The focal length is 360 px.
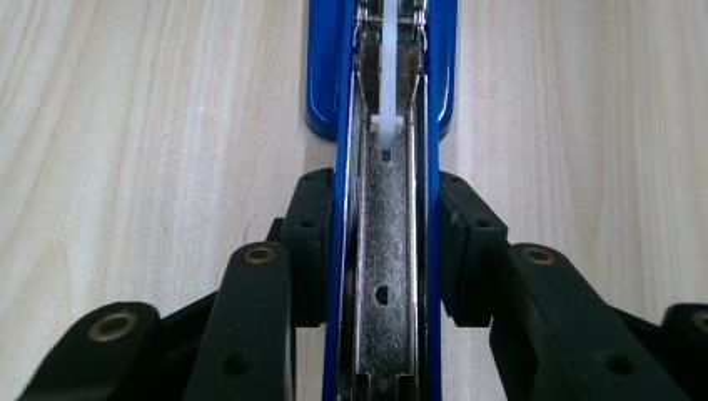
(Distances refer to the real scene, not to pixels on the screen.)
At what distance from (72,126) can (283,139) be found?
0.239ft

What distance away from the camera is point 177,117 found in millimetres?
126

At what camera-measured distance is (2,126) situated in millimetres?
123

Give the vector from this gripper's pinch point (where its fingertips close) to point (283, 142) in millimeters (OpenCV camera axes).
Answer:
(-34, -22, 13)

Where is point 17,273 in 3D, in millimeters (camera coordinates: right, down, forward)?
(-105, 22, 112)

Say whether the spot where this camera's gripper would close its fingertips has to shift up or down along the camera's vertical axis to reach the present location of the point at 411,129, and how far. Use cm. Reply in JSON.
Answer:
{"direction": "up", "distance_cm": 1.9}

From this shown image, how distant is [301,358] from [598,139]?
12.5cm

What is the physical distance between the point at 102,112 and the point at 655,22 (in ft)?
0.688

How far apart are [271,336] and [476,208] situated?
0.048 meters

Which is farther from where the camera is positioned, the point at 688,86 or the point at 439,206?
the point at 688,86

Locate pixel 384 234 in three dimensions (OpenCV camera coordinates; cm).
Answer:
(0.7, 0.8, 8.3)

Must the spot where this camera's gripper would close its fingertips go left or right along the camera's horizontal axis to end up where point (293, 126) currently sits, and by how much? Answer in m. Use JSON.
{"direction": "left", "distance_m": 0.031}

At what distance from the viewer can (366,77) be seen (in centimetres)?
9.3

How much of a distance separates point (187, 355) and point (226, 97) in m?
0.092

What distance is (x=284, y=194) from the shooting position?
120mm

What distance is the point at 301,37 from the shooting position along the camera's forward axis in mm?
134

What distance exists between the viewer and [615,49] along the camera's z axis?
137mm

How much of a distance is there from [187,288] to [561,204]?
0.125 metres

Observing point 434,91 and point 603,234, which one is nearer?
point 434,91

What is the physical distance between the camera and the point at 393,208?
85 millimetres

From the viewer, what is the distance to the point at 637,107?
132mm

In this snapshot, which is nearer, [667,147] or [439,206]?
[439,206]

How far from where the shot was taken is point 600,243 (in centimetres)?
11.9

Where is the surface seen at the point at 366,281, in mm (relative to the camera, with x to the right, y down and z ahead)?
(3, 18, 80)

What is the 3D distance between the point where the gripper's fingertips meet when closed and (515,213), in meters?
0.045
